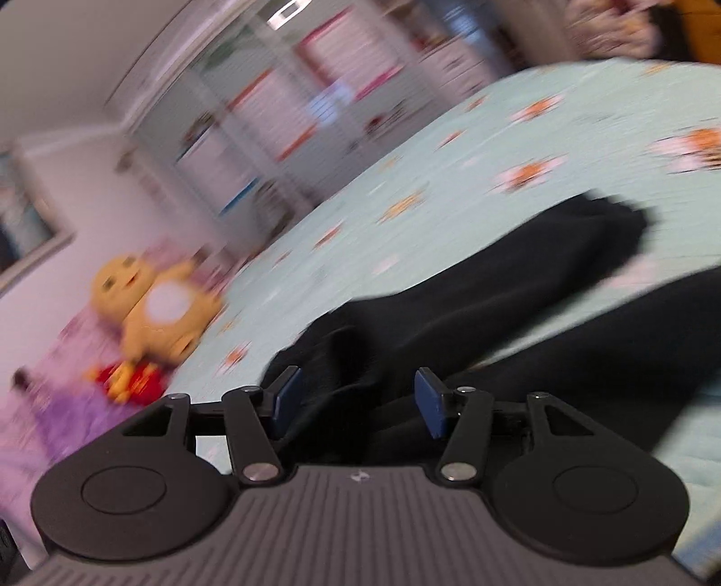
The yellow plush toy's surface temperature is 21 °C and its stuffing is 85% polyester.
(1) how far away is point (100, 220) from the camera in this shot
No need to be exact.
Solution: Roughly 152 cm.
(2) distance camera point (304, 136)
No need to be exact.
Solution: Roughly 217 cm.
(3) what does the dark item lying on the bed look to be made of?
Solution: soft black fabric
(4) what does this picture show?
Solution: A robot gripper's view of a dark cloth item spread out on a mint floral bed, with a yellow plush toy off to the left.
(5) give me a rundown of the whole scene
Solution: A black gripper is in the foreground, facing a bed with a pale mint floral cover and a long dark piece of fabric lying across it. A yellow plush toy and some pink and purple fabric are at the left. The background is a blurry room with light walls and what look like glass or panelled doors with papers on them.
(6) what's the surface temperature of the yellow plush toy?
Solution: The yellow plush toy's surface is at 21 °C.
